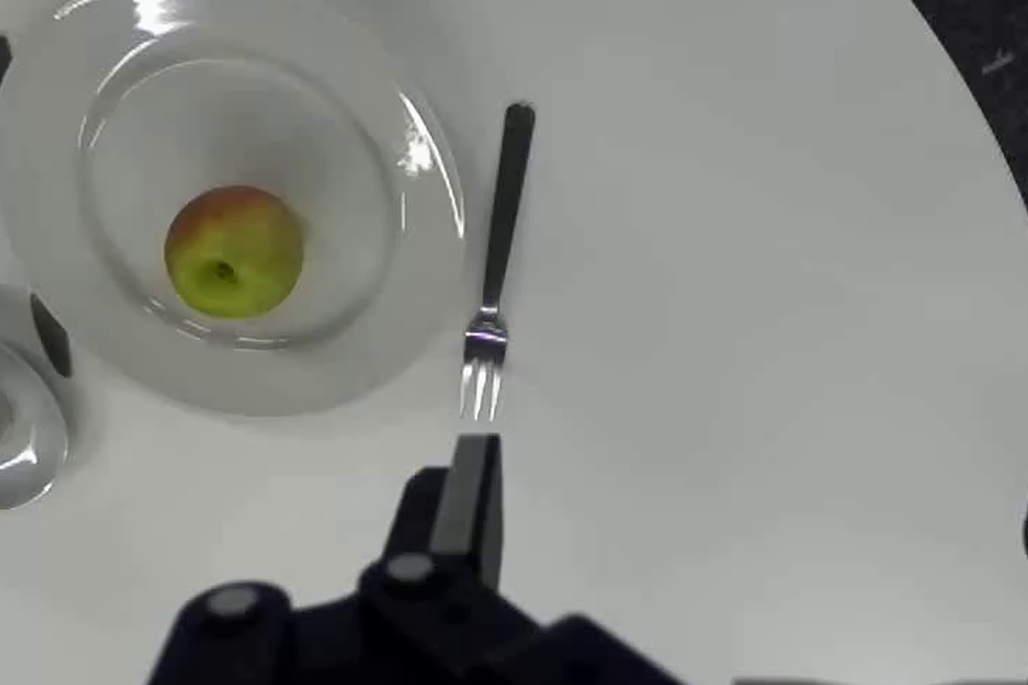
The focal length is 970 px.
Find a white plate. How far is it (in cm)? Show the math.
Pixel: (197, 79)
Opposite edges: (31, 285), (421, 98)
Span in the image = sqrt((421 - 31)^2 + (285 - 98)^2) = 433 px
Real span ≈ 25.2 cm
Distance = focal length * real span / span in the image = 970 * 25.2 / 433 = 56.5 cm
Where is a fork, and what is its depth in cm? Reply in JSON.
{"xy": [487, 334], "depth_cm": 57.5}
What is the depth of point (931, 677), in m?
0.690
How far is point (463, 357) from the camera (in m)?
0.586
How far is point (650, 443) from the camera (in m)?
0.610
